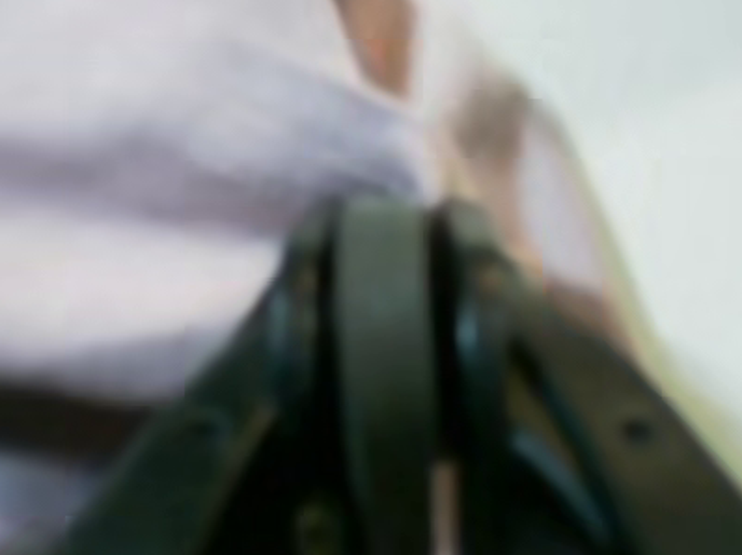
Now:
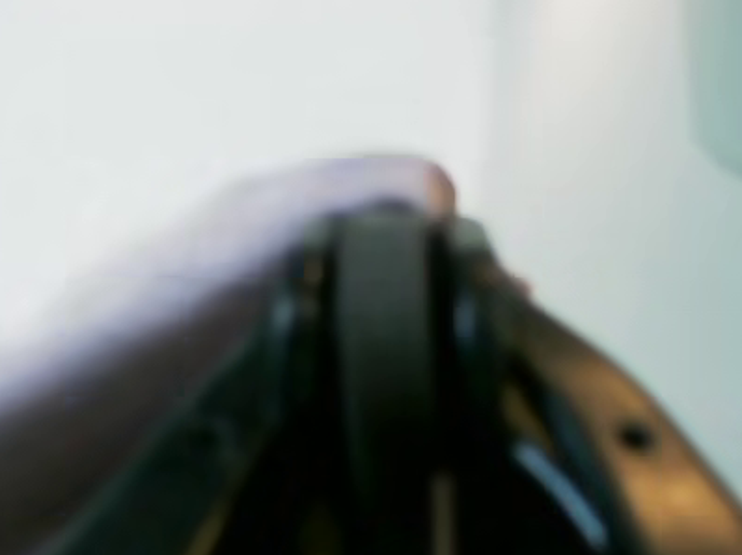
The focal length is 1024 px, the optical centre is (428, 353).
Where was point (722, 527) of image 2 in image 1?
on the gripper
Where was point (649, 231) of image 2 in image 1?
out of view
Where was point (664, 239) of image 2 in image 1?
out of view
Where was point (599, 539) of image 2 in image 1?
on the gripper
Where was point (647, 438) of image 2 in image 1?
on the gripper
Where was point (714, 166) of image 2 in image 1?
out of view
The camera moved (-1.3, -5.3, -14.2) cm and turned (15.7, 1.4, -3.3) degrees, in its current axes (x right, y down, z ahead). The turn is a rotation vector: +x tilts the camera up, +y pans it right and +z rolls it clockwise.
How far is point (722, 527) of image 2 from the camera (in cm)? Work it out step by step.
Same point in image 1: it moves with the camera, so can't triangulate
Depth by eye ≈ 7.2 cm
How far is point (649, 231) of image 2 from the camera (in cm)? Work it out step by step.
Same point in image 1: out of view, so can't triangulate
Depth by eye ≈ 38.3 cm
